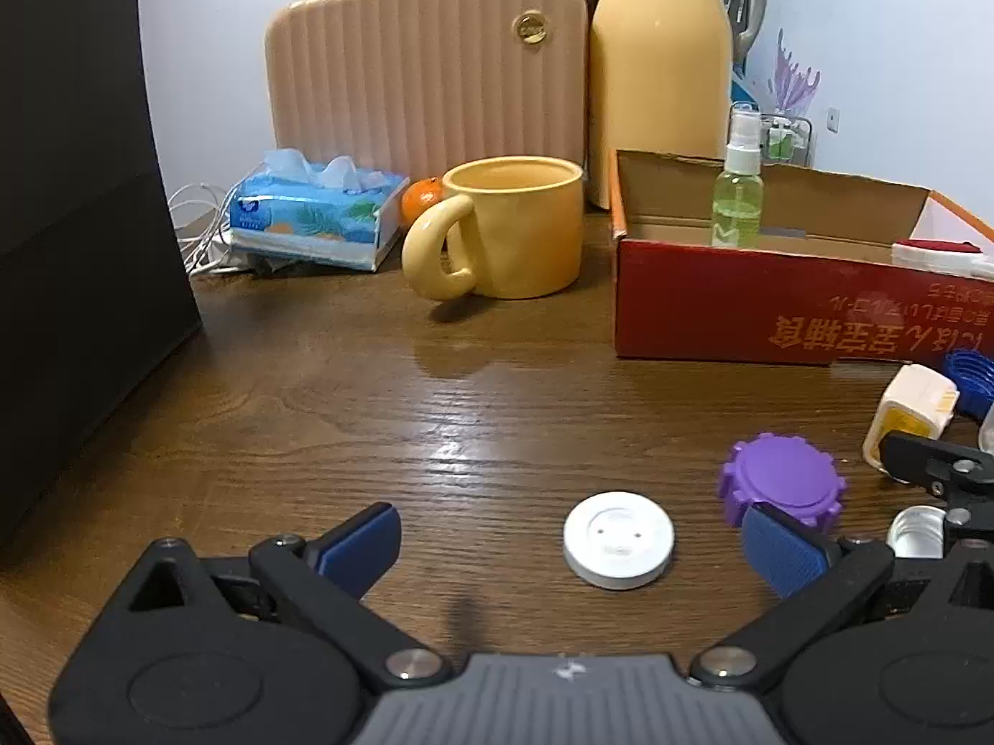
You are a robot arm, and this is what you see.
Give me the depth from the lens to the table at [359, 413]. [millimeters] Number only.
258
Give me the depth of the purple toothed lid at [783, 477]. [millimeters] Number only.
200
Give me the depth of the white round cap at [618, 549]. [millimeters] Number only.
184
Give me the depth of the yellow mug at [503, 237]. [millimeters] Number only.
326
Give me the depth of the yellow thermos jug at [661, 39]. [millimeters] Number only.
397
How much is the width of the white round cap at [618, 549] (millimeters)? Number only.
41
